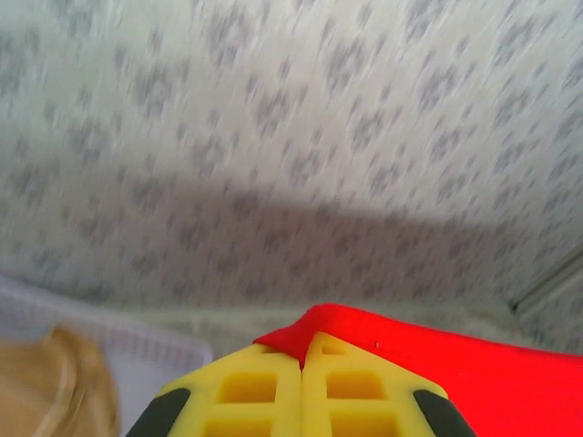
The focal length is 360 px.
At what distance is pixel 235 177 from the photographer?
0.42m

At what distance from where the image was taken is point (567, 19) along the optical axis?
0.37 meters

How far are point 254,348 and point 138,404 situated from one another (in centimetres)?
47.2

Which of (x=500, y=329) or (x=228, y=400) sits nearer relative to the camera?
(x=228, y=400)

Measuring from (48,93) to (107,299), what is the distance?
324 millimetres

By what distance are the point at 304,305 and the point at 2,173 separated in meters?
0.48

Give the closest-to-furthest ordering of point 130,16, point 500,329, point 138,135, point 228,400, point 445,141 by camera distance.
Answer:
point 228,400, point 130,16, point 138,135, point 445,141, point 500,329

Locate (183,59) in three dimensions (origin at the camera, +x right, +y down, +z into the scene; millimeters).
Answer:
(-100, -142, 317)

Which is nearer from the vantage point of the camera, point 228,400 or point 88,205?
point 228,400

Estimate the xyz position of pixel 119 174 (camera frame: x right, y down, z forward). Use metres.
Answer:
(-0.191, -0.049, 0.386)

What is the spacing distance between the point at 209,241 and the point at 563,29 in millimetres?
477

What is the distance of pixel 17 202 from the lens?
0.38 meters

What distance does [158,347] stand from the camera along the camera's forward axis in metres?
0.46

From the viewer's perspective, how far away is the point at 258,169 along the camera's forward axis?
16.57 inches

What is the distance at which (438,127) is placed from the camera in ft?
1.42

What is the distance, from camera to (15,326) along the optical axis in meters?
0.45

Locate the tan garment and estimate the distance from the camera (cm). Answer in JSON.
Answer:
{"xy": [46, 391], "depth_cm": 40.5}

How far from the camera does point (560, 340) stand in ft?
2.55
